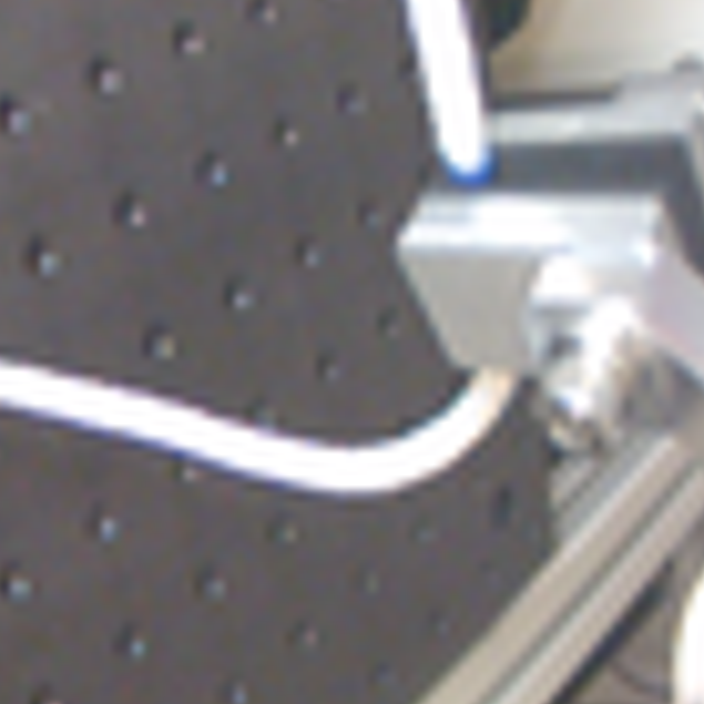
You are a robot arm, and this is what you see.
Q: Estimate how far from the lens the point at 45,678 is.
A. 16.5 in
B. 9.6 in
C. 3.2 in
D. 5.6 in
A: B
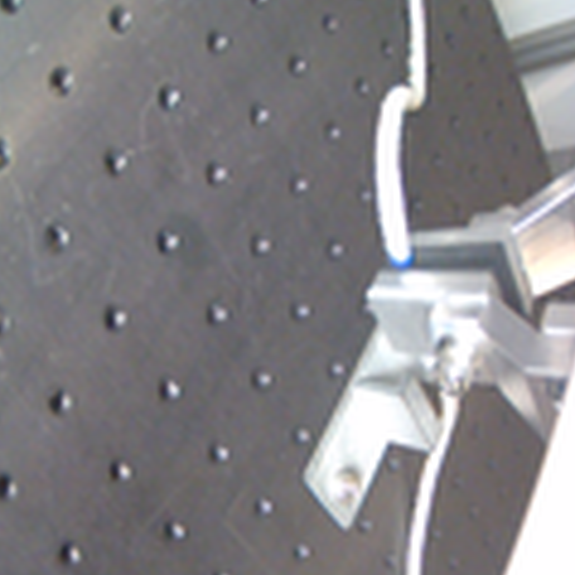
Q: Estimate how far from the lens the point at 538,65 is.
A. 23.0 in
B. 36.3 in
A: B
